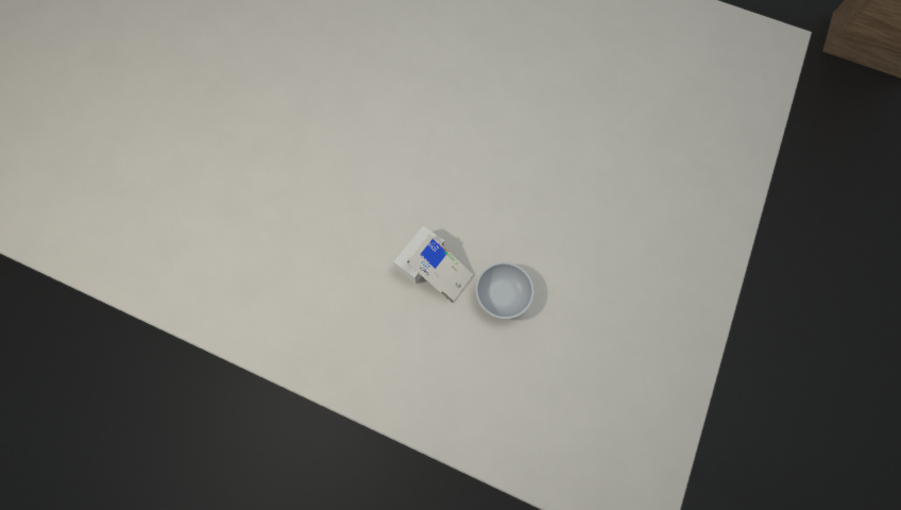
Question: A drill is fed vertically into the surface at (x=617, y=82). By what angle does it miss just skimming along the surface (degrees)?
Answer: ~90°.

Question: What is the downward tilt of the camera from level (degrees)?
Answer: ~72°.

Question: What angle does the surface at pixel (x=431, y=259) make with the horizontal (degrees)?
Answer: ~30°.

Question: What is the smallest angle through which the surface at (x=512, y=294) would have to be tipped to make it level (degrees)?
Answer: ~2°.

